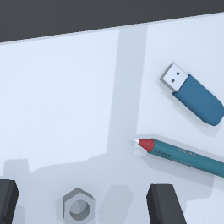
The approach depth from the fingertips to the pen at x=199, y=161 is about 2 cm.
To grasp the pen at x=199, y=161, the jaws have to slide right.
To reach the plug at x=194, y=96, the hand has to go right.
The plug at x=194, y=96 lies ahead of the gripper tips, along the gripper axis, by 5 cm.
